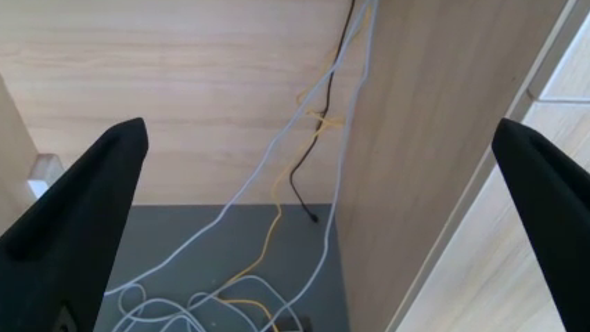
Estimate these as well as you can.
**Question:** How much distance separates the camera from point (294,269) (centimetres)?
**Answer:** Its depth is about 114.5 centimetres.

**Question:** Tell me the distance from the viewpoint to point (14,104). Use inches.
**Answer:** About 38.2 inches.

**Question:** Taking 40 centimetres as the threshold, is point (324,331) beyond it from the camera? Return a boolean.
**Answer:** true

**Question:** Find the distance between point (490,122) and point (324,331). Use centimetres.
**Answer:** My estimate is 75.7 centimetres.

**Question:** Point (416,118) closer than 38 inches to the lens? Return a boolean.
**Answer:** true

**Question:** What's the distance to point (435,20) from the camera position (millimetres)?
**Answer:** Maybe 578 millimetres.

